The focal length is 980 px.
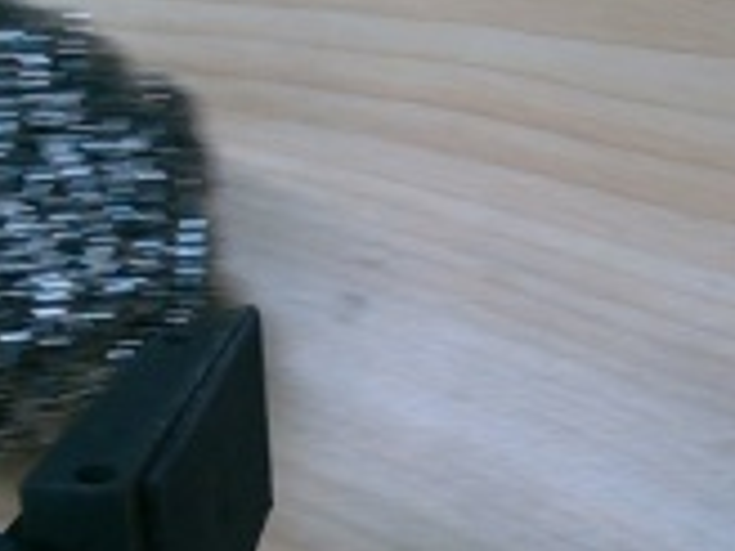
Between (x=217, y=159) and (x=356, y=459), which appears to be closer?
(x=356, y=459)

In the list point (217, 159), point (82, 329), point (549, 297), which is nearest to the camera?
point (82, 329)

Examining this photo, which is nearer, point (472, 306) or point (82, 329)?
point (82, 329)

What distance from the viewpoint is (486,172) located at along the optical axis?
0.534ft

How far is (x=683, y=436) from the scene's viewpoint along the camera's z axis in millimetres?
131

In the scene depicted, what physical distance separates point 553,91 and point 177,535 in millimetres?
122

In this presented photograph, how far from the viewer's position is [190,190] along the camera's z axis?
128mm

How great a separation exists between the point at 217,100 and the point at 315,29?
0.024 metres

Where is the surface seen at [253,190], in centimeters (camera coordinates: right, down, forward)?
(-1.8, -1.4, 16.6)

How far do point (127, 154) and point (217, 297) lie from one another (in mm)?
37

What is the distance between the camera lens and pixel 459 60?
0.178 meters

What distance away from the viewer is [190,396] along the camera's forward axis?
3.13 inches

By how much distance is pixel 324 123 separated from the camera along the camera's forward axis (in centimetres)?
17.3

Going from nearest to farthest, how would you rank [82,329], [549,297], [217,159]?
[82,329], [549,297], [217,159]

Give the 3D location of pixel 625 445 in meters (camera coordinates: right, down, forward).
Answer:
(0.036, 0.024, 0.132)

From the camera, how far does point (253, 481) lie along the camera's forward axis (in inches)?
3.61

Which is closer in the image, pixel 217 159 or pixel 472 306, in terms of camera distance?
pixel 472 306

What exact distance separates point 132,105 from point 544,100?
7.5 centimetres

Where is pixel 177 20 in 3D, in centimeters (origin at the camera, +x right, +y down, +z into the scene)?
(-3.5, -4.8, 19.2)

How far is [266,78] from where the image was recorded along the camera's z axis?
0.592 feet

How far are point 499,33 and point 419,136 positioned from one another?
0.095 ft

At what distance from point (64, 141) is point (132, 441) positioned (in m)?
0.060

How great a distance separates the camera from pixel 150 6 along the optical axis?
19.5cm
